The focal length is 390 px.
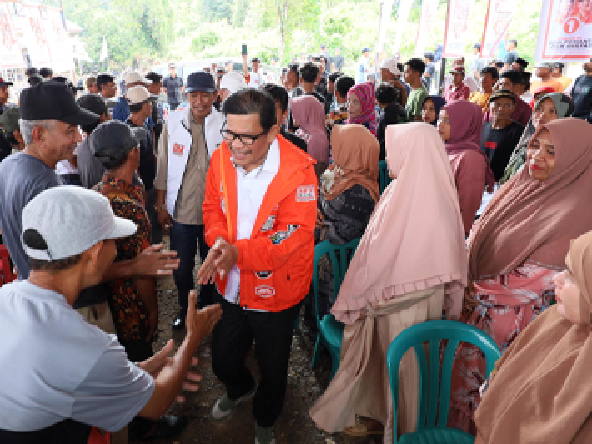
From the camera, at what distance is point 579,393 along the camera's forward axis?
1.26m

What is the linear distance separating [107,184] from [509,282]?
2.28 meters

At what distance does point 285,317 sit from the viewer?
222 cm

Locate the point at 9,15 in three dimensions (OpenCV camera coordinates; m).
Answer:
(-7.06, -5.06, 8.40)

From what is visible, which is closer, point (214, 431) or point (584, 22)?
point (214, 431)

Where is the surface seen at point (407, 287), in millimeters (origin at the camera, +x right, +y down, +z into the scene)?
(553, 325, 2184)

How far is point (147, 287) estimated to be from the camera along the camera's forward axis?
2.15 meters

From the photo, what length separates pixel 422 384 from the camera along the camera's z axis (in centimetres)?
217

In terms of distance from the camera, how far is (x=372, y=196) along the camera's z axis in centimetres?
285

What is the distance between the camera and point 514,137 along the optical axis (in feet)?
14.9

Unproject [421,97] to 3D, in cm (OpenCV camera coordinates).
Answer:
(178, -187, 596)

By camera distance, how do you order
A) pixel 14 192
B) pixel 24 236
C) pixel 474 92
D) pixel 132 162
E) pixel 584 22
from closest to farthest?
pixel 24 236
pixel 14 192
pixel 132 162
pixel 584 22
pixel 474 92

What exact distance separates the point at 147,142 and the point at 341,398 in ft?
10.0

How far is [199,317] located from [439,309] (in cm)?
133

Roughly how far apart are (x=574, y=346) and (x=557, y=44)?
6489 millimetres

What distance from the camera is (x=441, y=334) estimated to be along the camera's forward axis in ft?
7.06

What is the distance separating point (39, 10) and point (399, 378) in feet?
41.9

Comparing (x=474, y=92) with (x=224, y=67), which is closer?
(x=474, y=92)

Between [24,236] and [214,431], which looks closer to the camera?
[24,236]

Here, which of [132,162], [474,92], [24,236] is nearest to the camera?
[24,236]

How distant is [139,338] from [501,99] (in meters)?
4.23

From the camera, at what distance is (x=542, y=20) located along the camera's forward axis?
6.44 meters

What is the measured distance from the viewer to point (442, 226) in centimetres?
220
